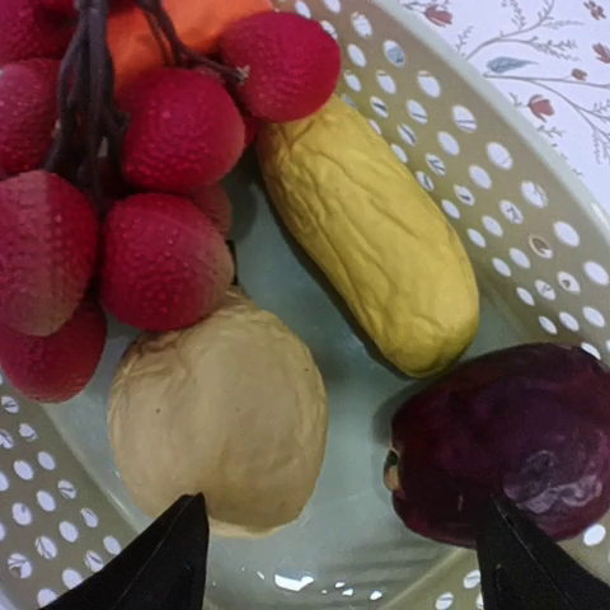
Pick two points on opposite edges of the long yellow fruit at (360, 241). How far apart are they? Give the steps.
Real span ~ 4.4 cm
Edge pixels: (323, 269), (425, 193)
Span in the image = sqrt((425 - 323)**2 + (269 - 193)**2) = 127 px
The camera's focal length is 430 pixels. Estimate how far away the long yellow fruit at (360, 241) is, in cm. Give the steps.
Distance from the camera = focal length * real span / span in the image = 430 * 4.4 / 127 = 14.9 cm
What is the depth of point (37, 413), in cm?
15.8
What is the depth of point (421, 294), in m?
0.138
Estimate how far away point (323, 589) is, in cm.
16.3
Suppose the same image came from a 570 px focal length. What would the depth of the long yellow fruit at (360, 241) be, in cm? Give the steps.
Distance from the camera = focal length * real span / span in the image = 570 * 4.4 / 127 = 19.7 cm
